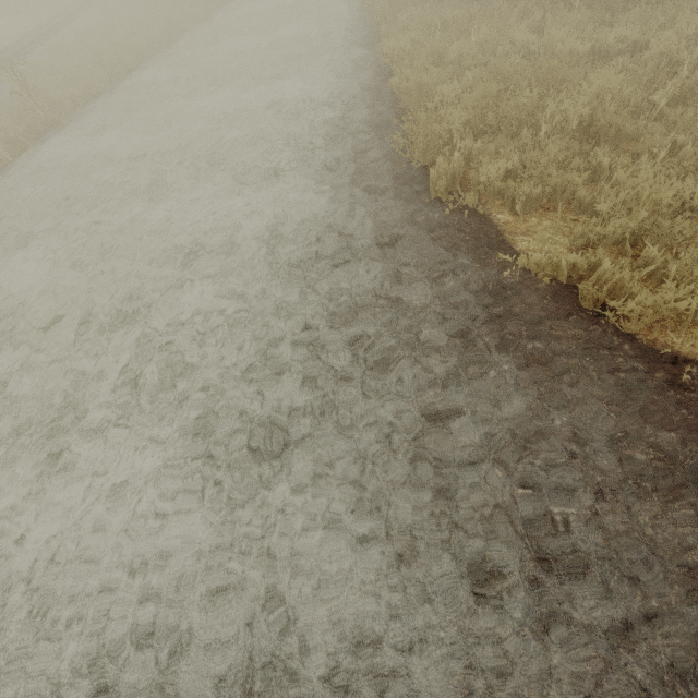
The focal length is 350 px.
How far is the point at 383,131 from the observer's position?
635cm

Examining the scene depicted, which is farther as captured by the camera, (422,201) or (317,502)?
(422,201)

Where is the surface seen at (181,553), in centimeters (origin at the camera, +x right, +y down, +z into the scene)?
(-146, 178, 304)

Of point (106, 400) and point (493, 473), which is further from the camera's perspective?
point (106, 400)

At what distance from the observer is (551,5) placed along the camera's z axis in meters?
7.41

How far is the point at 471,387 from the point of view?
3.27 metres

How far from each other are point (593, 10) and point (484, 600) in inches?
404

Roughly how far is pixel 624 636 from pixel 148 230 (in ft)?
25.6

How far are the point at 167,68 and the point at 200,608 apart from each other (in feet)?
52.8

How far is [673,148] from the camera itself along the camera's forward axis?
4480 millimetres

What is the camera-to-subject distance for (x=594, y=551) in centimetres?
242

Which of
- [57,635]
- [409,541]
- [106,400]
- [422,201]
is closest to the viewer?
[409,541]

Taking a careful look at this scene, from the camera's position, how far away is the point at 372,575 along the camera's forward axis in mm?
2641

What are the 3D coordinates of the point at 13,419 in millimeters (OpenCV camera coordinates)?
(-4204, 882, 4375)

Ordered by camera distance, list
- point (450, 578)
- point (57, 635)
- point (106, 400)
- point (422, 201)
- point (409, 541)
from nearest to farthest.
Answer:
point (450, 578)
point (409, 541)
point (57, 635)
point (106, 400)
point (422, 201)

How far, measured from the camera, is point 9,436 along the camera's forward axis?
166 inches

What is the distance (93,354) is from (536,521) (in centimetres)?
543

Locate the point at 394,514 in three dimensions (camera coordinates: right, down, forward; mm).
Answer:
(367, 1339, 2828)

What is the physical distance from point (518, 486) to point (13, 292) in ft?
26.7

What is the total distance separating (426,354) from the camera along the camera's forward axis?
3570 mm

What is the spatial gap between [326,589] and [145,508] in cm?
193

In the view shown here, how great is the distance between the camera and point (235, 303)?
184 inches

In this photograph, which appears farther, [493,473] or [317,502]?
[317,502]
